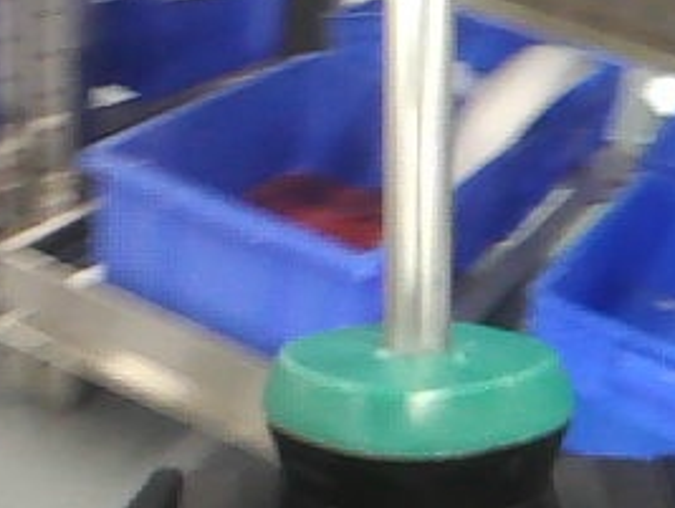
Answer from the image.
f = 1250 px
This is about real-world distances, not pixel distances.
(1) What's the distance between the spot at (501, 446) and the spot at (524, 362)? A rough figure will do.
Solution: 0.01 metres.
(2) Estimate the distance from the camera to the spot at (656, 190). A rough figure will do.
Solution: 1.51 metres.
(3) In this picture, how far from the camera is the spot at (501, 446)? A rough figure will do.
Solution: 0.10 metres.
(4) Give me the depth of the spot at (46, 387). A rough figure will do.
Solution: 1.77 metres.
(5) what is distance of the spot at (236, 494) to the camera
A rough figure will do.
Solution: 0.11 metres.
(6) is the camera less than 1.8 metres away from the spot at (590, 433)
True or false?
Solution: True.
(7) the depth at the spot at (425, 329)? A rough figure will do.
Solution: 0.11 metres.
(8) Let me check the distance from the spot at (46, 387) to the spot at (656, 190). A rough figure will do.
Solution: 0.87 metres.
